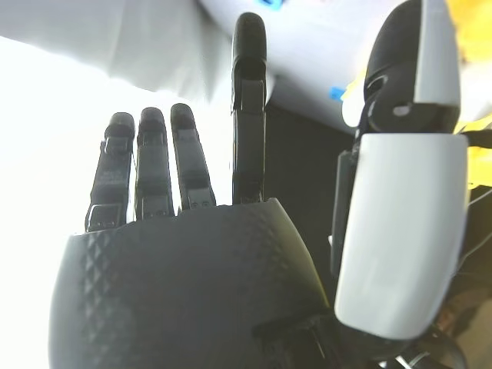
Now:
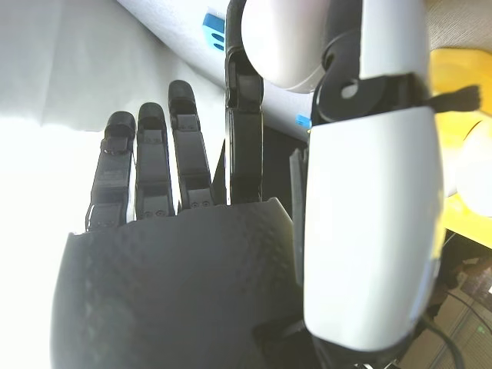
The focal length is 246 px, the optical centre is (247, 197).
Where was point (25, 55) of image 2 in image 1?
[98, 18]
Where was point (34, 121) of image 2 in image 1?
[100, 78]
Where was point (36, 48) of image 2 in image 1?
[107, 13]
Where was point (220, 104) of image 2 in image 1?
hidden
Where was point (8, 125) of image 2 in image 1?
[79, 79]
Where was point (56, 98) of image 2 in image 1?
[118, 60]
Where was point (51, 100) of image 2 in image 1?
[114, 61]
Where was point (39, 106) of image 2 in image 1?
[104, 65]
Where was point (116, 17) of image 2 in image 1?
out of view
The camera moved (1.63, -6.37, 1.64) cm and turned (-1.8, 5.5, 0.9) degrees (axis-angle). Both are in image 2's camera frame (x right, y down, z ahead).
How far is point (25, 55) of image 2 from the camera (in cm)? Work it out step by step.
Same point in image 1: (98, 18)
Lens distortion: too large to triangulate
Depth ≈ 19.7 cm
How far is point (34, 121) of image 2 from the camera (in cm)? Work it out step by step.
Same point in image 1: (100, 78)
Lens distortion: too large to triangulate
Depth ≈ 22.9 cm
